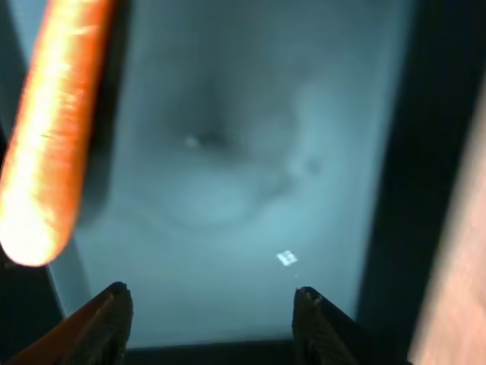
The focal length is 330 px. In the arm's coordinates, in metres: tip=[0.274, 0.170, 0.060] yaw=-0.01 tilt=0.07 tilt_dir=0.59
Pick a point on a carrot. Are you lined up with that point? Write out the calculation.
Carrot: pixel (43, 171)
Going straight down, the gripper lands at: (203, 197)
Gap right in the picture ~ -0.059 m
Gap up in the picture ~ 0.024 m
Picture right, in the arm's axes = (cos(yaw), sin(yaw)) = (cos(-0.01), sin(-0.01)) = (1.000, -0.010)
Picture up, in the arm's axes = (-sin(yaw), cos(yaw)) = (0.010, 1.000)
Move = gap right * picture right + gap up * picture up = -0.059 * (1.000, -0.010) + 0.024 * (0.010, 1.000) = (-0.059, 0.025) m
New position = tip + move = (0.274, 0.170) + (-0.059, 0.025) = (0.215, 0.195) m
Distance to move = sqrt((-0.059)**2 + 0.025**2) = 0.064 m
Lined up (within 0.02 m)? 0.064 >= 0.02, so no
